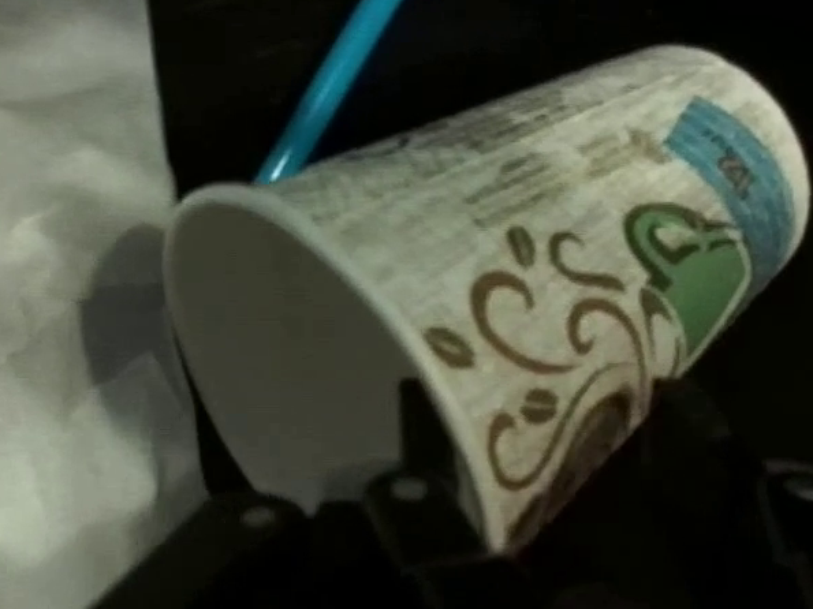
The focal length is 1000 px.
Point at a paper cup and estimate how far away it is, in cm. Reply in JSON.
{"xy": [517, 257], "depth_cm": 15.5}
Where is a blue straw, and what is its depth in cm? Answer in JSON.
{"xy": [317, 107], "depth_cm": 19.8}
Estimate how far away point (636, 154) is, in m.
0.18
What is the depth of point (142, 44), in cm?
15.8
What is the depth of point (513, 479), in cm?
14.5
